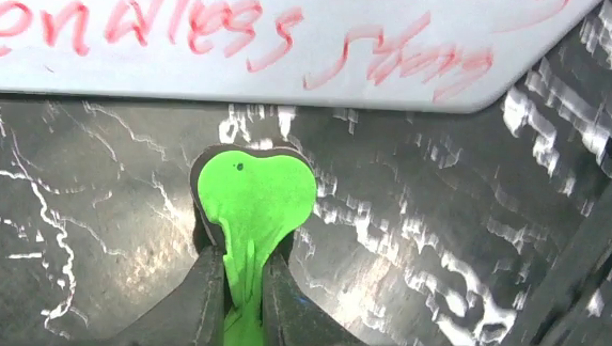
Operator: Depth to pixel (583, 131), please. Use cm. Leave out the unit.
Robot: 35.3
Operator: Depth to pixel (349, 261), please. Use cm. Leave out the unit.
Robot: 28.2
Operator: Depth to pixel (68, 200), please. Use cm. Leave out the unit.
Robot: 25.2
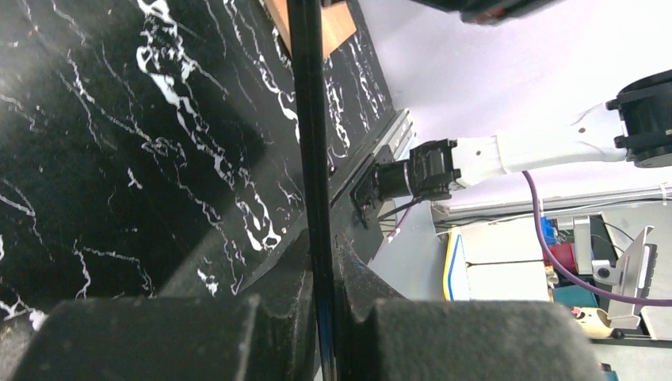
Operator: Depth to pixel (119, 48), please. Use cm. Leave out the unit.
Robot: 25.1
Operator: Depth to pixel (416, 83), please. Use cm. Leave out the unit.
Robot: 77.1
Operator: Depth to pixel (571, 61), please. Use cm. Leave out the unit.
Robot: 64.1
